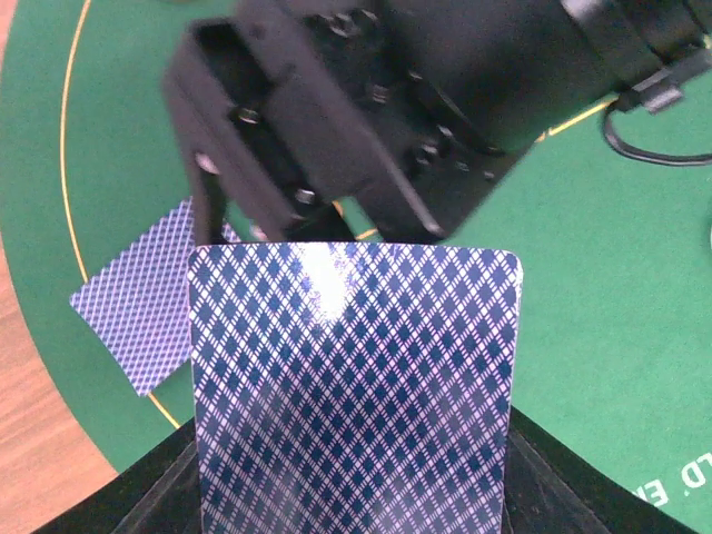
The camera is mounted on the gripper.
Prompt: camera to point (243, 462) distance pls
I need it in inches. No need to be exact.
Response: 3 inches

Prompt: Going by depth from the camera, is point (21, 227) the nearer one relative to point (392, 421)? Answer yes or no.
Response: No

Prompt: How far into the scene is point (95, 30), counting from the camera? I need it in inches. No need to be exact.
Response: 9 inches

Prompt: What's the depth of point (463, 517) in this frame? I need it in inches. No need to be exact.
Response: 3 inches

Prompt: How far off is point (325, 162) from whoever took this picture? I need it in inches. No need to be exact.
Response: 3 inches

Prompt: Is the separation between point (451, 53) and the camera under 2 inches? Answer yes or no.
Response: No

Prompt: Estimate the true distance between point (463, 517) and point (392, 421). I need it in inches. No need to be exact.
Response: 1 inch

